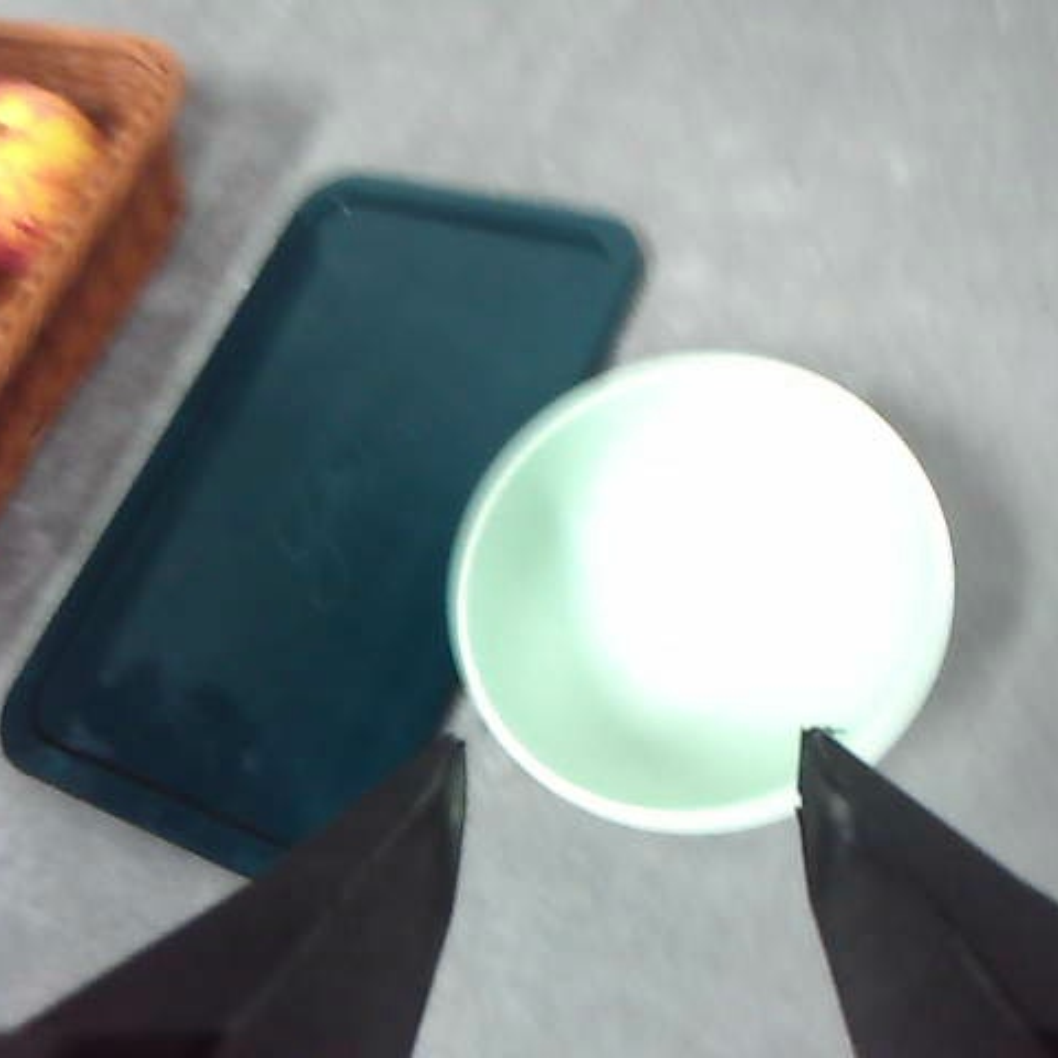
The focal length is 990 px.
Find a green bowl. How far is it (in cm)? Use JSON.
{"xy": [704, 571], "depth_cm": 33.3}
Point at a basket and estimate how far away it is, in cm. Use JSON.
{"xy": [47, 318], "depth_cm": 38.8}
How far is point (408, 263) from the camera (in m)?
0.407
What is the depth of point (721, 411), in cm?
32.0
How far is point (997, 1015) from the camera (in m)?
0.070
